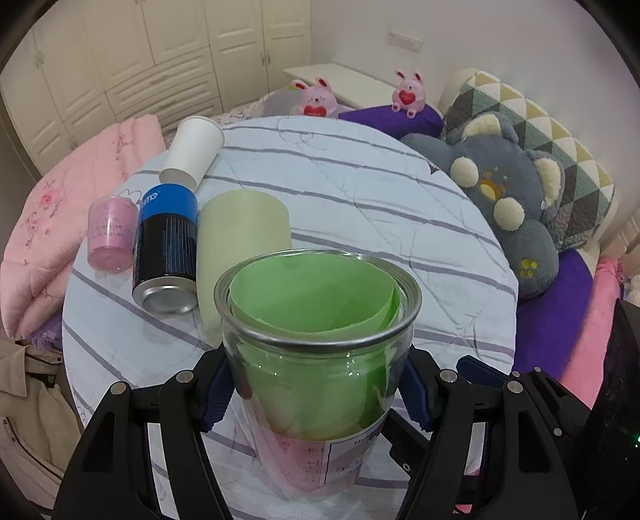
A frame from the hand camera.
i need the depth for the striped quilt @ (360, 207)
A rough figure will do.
about 10 inches
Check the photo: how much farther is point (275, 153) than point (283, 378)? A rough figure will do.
about 9 inches
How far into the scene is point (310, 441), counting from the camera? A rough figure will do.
about 3 inches
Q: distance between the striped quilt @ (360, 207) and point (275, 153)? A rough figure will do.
about 6 inches
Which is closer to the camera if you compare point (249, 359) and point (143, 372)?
point (249, 359)
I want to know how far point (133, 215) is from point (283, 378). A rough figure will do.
about 10 inches
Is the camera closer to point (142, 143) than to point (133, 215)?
no
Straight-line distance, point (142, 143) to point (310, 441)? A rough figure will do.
about 48 inches
